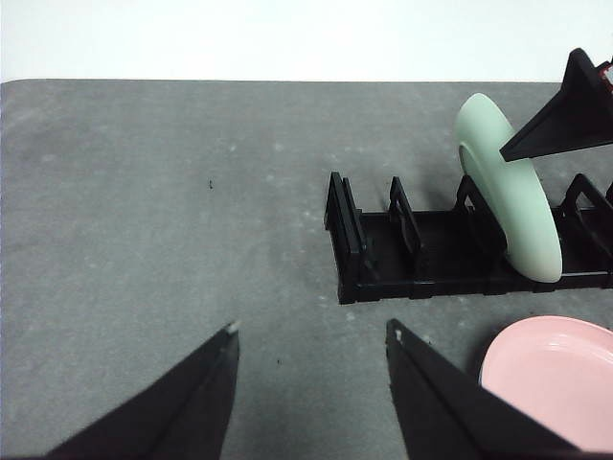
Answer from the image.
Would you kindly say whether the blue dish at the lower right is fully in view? That dish is pink, not blue, and it's cut off.
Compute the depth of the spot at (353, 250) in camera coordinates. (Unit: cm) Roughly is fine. The spot at (353, 250) has a depth from the camera of 39 cm.
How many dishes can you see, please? Two dishes.
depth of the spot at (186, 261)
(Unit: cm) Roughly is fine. The depth of the spot at (186, 261) is 46 cm.
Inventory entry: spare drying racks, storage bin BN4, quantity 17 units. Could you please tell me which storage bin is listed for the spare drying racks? The spare drying racks are listed in storage bin BN4.
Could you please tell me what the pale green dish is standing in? The pale green dish is standing in a black rack.
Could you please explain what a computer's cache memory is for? Cache memory keeps frequently used data close to the processor so it can be reached more quickly.
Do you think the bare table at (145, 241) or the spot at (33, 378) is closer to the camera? From the camera's viewpoint, the closer of the bare table at (145, 241) and the spot at (33, 378) is the spot at (33, 378).
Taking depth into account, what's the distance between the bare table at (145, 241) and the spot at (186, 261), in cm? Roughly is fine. Going straight from the bare table at (145, 241) to the spot at (186, 261) covers 6 cm.
